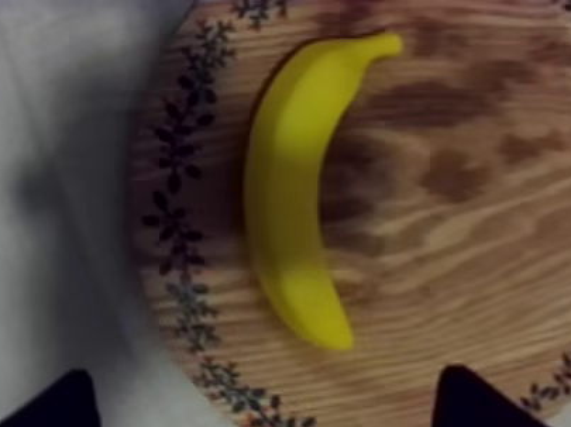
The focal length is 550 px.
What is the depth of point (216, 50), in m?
0.218
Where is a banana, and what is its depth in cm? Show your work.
Position in the image: (292, 199)
Edge pixels: (286, 325), (335, 38)
Span in pixels = √((335 − 286)² + (325 − 38)²) = 291 px
Physical span ≈ 12.5 cm
Distance = focal length × physical span ÷ span in pixels = 550 × 12.5 ÷ 291 = 23.6 cm
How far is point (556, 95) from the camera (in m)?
0.253
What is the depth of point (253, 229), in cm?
22.7
